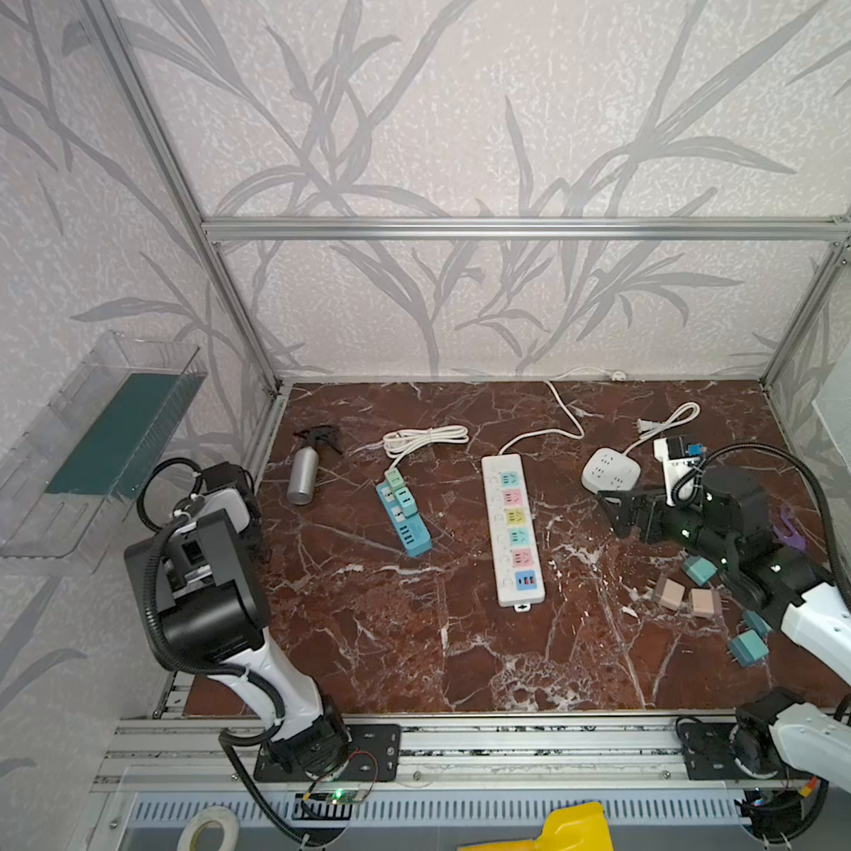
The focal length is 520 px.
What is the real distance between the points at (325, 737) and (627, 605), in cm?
51.0
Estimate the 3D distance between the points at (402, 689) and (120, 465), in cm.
51.3
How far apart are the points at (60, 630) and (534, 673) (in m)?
0.662
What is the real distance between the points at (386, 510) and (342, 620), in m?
0.207
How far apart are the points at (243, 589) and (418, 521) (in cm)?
49.0
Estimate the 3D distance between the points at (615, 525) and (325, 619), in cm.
52.6
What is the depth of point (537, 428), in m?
1.157
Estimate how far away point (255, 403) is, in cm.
123.6
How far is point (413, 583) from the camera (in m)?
0.929
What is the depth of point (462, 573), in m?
0.943
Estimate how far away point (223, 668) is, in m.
0.517
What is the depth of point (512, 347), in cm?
122.7
